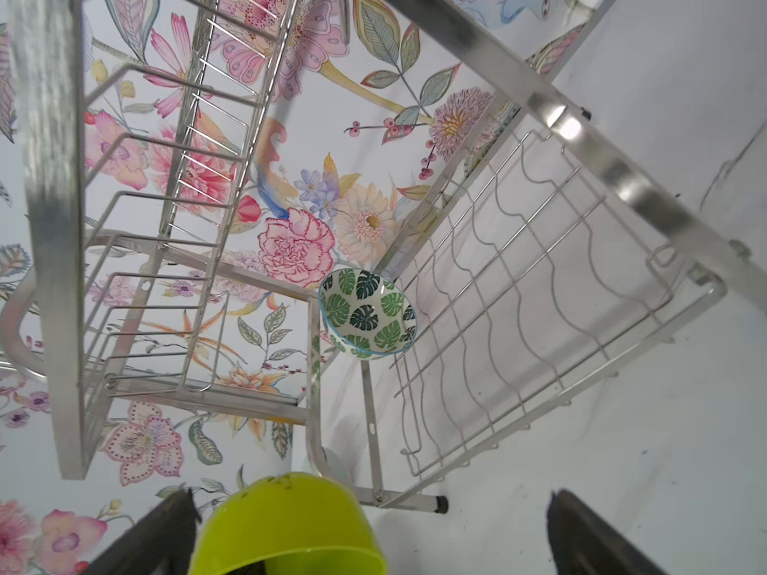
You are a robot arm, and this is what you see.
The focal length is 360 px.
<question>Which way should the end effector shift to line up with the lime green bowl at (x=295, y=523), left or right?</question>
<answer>Left.</answer>
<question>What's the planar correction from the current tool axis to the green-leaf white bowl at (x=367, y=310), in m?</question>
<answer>Right by 0.006 meters, then down by 0.128 meters.</answer>
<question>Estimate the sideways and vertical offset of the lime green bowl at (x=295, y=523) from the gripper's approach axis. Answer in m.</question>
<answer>Left by 0.032 meters, then down by 0.075 meters.</answer>
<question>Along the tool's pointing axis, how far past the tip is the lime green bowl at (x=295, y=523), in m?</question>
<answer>About 0.048 meters.</answer>
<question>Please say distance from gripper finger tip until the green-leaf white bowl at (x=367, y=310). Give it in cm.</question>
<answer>About 37.7 centimeters.</answer>
